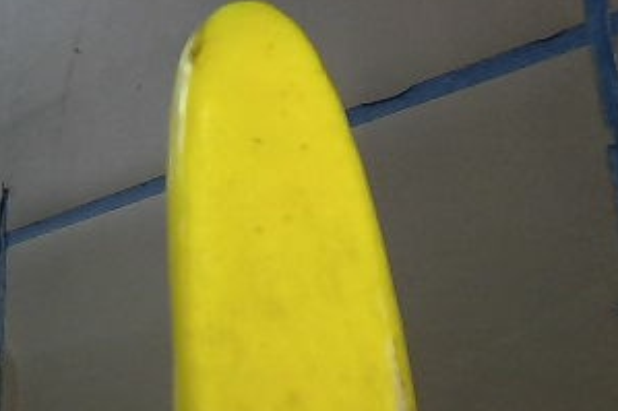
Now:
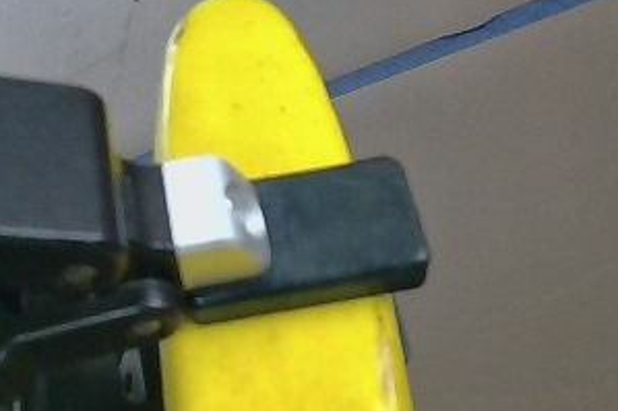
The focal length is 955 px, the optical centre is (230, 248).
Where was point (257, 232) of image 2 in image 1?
moved
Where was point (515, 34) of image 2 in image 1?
[430, 105]
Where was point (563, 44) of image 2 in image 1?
[473, 117]
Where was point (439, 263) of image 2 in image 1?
hidden
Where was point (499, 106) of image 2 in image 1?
[414, 174]
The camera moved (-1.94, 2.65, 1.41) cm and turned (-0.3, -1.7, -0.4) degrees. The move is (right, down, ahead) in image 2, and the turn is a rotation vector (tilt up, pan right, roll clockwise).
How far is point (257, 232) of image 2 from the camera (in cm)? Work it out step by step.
Match in image 1: it moved, so can't triangulate
Estimated depth ≈ 14.2 cm
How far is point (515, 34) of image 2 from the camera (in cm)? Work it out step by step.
Match in image 1: (430, 105)
Lens distortion: small
Corrected for the turn = (430, 105) rotated by (0.3, 1.7, 0.4) degrees = (461, 100)
Disparity in y = 100 − 34 = 66 px
Pixels from centre = 100 − 248 = -148 px
Depth = (focal length × move down − pixels from centre × move ahead) ÷ disparity = (955 × 2.65 − (-148) × 1.41) ÷ 66 = (2530.75 − (-208.68)) ÷ 66 = 2739.43 ÷ 66 = 41.5 cm
